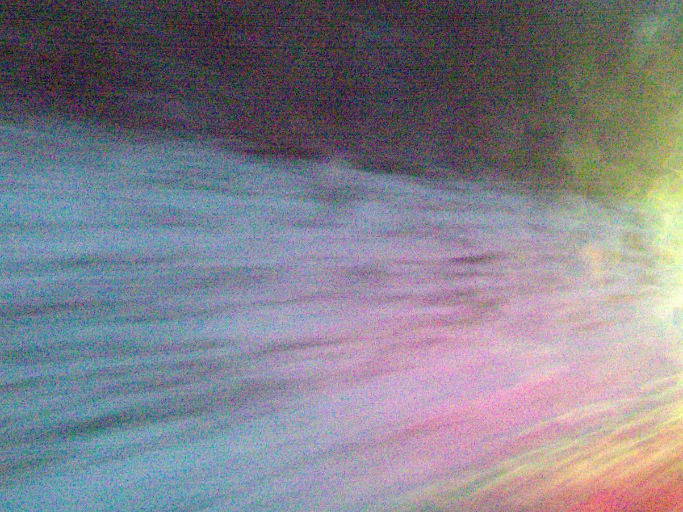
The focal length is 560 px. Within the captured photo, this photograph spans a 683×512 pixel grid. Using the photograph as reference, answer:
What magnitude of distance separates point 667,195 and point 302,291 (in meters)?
12.8

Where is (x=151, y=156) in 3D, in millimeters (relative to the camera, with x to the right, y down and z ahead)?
(-1838, -936, 5499)

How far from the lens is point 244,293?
4538 millimetres

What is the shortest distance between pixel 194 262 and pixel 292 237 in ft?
3.73

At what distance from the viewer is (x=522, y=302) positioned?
21.1 ft

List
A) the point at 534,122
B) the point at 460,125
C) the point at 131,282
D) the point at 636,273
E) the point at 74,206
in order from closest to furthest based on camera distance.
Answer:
1. the point at 131,282
2. the point at 74,206
3. the point at 636,273
4. the point at 460,125
5. the point at 534,122

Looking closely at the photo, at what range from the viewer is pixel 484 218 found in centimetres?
750

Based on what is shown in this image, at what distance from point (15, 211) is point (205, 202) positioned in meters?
1.49

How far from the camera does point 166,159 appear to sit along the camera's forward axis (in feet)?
18.2

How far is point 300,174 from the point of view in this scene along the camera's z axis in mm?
6485

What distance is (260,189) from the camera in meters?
5.89

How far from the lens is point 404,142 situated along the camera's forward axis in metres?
8.98

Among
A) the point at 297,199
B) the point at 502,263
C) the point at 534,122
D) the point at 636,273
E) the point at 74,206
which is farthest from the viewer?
the point at 534,122

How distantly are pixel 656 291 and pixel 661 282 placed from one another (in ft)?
1.94

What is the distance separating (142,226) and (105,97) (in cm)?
202

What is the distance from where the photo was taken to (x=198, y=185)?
537cm

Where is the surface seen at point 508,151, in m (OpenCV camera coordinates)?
(3.23, -1.94, 10.70)

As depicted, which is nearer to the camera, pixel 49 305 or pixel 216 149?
pixel 49 305

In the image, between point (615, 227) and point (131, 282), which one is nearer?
point (131, 282)

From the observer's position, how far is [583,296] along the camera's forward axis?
23.7 ft

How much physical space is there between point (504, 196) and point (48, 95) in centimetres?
633

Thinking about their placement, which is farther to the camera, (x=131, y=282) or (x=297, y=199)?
(x=297, y=199)

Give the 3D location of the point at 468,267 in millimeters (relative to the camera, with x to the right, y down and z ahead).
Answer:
(1440, 128, 6356)
